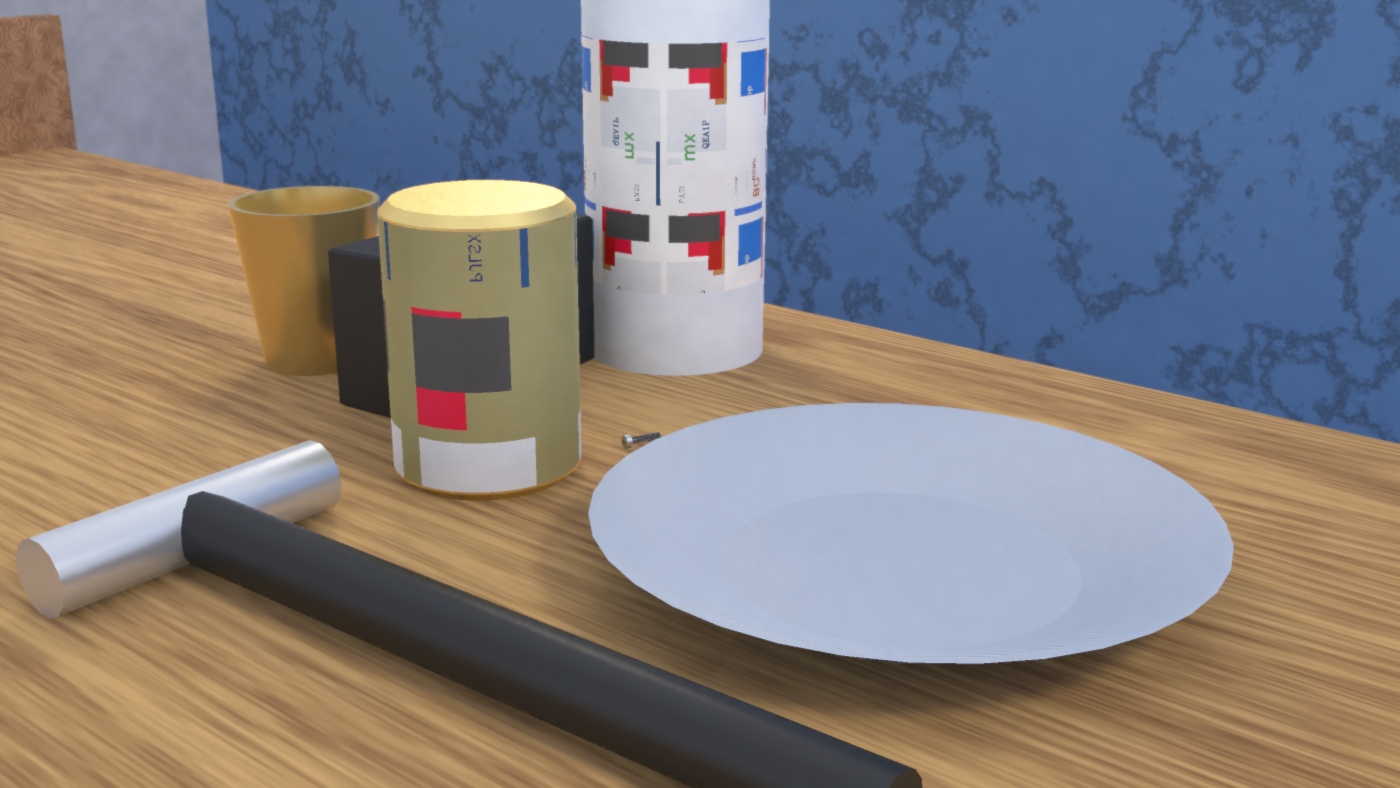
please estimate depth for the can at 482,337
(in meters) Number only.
0.537
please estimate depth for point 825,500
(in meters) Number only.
0.554
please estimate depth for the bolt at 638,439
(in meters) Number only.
0.615
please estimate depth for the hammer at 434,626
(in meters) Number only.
0.424
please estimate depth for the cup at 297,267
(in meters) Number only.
0.677
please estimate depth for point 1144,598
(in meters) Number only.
0.457
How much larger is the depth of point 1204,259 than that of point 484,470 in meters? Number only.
0.278
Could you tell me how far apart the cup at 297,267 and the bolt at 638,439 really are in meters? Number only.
0.187
